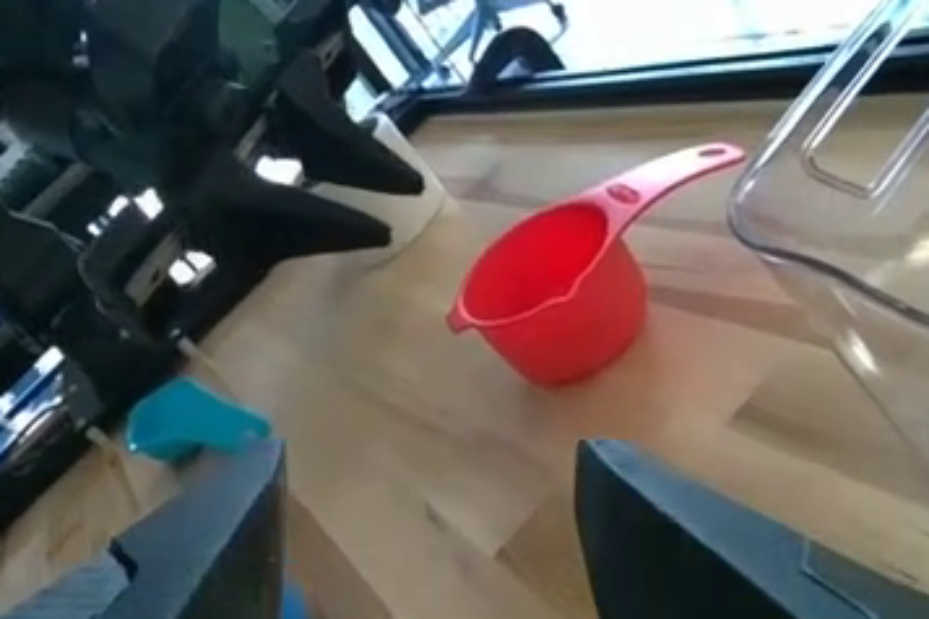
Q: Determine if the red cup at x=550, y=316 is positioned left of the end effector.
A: no
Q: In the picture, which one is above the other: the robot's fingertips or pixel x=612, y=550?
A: the robot's fingertips
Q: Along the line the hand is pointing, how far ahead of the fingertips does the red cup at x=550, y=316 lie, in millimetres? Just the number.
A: 234
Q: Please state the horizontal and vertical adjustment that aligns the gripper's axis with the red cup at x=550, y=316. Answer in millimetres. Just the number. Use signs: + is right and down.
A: [68, 63]
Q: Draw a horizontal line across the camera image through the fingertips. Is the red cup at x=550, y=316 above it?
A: yes
